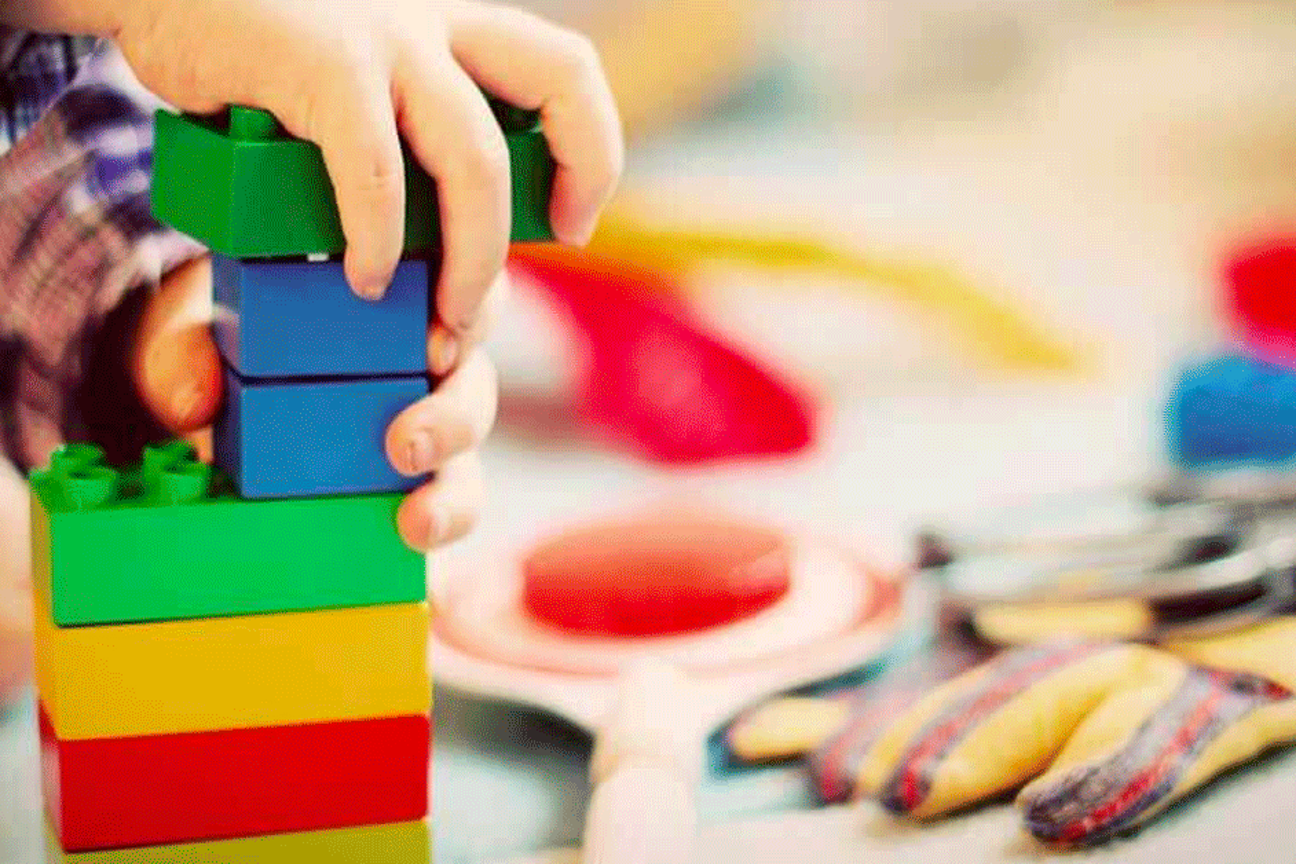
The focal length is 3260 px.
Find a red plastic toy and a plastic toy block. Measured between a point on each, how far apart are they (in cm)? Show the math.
Red plastic toy: pixel (234, 783), depth ~ 53.7 cm
Plastic toy block: pixel (293, 186), depth ~ 51.5 cm
Gap in the image plane ~ 9.8 cm
Depth gap = 53.7 - 51.5 = 2.2 cm
Straight-line distance = sqrt(gap in the image plane**2 + depth gap**2) = sqrt(9.8**2 + 2.2**2) = 10.0 cm
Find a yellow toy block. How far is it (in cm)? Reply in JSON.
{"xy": [234, 669], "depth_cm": 53.3}
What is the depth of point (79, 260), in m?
0.644
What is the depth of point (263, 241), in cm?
51.6
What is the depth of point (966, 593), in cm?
68.0
